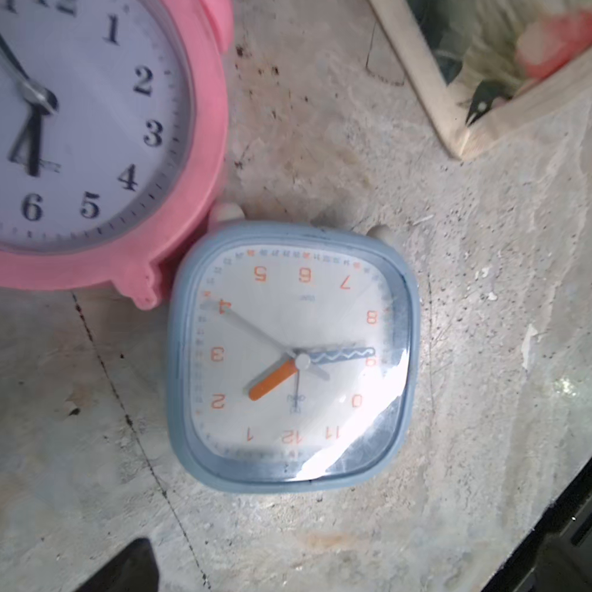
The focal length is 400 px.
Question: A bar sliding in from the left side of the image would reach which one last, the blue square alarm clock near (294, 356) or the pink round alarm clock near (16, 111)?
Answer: the blue square alarm clock

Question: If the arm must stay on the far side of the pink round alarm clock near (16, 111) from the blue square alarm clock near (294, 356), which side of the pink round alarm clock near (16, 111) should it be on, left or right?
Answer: left

